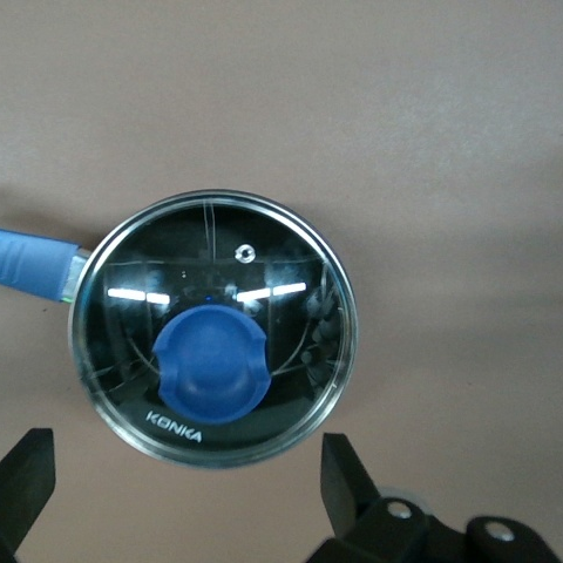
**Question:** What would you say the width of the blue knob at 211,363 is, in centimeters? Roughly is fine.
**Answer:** Just about 5 centimeters.

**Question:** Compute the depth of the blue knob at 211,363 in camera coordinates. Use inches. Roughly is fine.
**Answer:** Around 9 inches.

